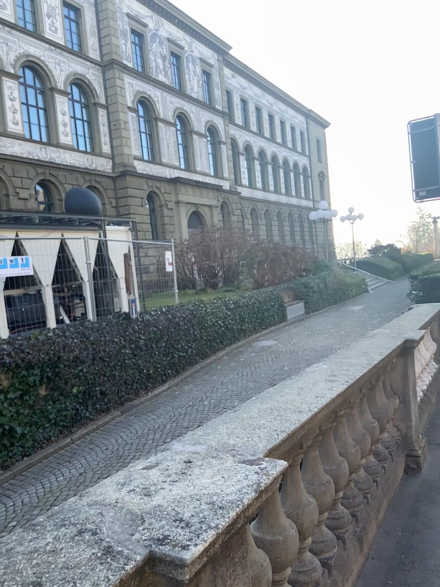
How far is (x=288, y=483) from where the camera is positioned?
6.71 ft

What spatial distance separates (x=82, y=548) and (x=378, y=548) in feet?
7.82

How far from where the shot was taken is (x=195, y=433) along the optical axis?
5.33 ft

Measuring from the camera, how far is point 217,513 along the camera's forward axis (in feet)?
3.53

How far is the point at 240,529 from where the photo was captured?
1311 mm

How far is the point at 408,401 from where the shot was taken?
3861 millimetres

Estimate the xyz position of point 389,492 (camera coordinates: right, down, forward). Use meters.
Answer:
(1.14, 1.37, 3.27)

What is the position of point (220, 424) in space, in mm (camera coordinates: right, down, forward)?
(3, 470, 1684)

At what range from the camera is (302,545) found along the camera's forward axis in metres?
2.10

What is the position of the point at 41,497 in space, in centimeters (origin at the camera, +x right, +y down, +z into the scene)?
(-45, 53, 123)

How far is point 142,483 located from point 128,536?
23 cm

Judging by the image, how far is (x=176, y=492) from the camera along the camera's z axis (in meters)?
1.17

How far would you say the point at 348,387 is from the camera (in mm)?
2225

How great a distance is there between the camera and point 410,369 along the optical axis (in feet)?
12.8
